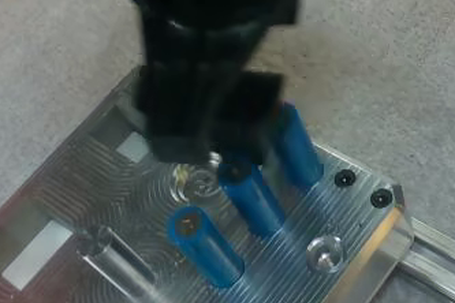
After rotating the picture half a turn, is the blue cylinder at (x=193, y=231) on the left or right of the screw at (x=345, y=178)?
[A] right [B] left
-> A
Turn this picture through a full turn: is the screw at (x=345, y=178) then on the left or right of it?
[A] left [B] right
-> B
